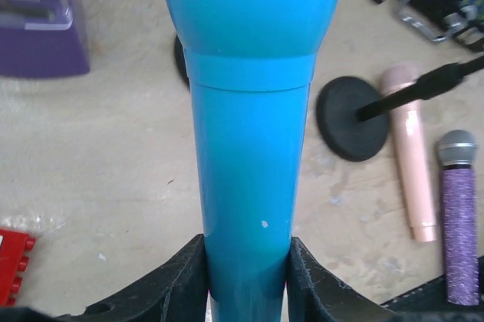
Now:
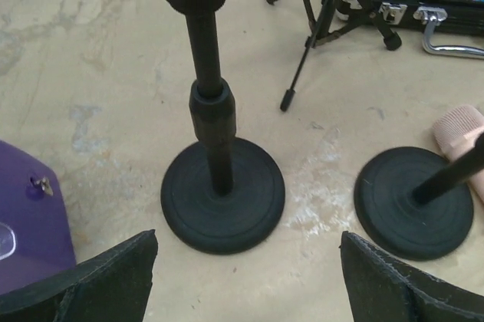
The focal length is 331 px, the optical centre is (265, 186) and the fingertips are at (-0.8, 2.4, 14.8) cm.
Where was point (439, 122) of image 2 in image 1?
[388, 70]
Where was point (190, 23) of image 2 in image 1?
out of view
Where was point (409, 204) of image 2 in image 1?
[352, 118]
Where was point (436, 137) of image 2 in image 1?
[381, 81]
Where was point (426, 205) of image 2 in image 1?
[361, 123]
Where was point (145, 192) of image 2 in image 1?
[160, 31]
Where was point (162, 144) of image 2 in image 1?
out of view
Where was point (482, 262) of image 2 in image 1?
[378, 173]
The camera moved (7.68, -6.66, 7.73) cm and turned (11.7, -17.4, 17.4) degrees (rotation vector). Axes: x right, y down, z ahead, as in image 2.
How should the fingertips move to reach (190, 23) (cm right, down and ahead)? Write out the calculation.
Match in image 1: out of view, so can't triangulate
Depth by eye ≈ 12.3 cm
Right of the camera = (x − centre x) × depth ÷ focal length = (190 − 265) × 12.3 ÷ 331 = -2.8 cm
Down from the camera = (y − centre y) × depth ÷ focal length = (23 − 186) × 12.3 ÷ 331 = -6.1 cm
Offset = (right, down, depth) − fingertips = (-2.8, -6.1, 12.3) − (-0.8, 2.4, 14.8) = (-2.0, -8.5, -2.5) cm
Between the fingers? no
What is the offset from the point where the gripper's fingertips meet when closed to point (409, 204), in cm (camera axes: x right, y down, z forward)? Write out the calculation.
Match in image 1: (352, 118)
Lens distortion: small
Without the rotation = (352, 118) rotated by (-11.7, 17.4, -17.4) degrees = (449, 141)
Shift in y = 141 − 204 = -63 px
Pixels from centre = 141 − 186 = -45 px
Depth = (focal length × move down − pixels from centre × move ahead) ÷ shift = (331 × (-6.66) − (-45) × 7.73) ÷ (-63) = (-2204.46 − (-347.85)) ÷ (-63) = -1856.61 ÷ (-63) = 29.5 cm
Right of the camera = (x − centre x) × depth ÷ focal length = (409 − 265) × 29.5 ÷ 331 = 12.8 cm
Down from the camera = (y − centre y) × depth ÷ focal length = (204 − 186) × 29.5 ÷ 331 = 1.6 cm
Offset = (right, down, depth) − fingertips = (12.8, 1.6, 29.5) − (-0.8, 2.4, 14.8) = (13.6, -0.8, 14.7) cm
Between the fingers? no
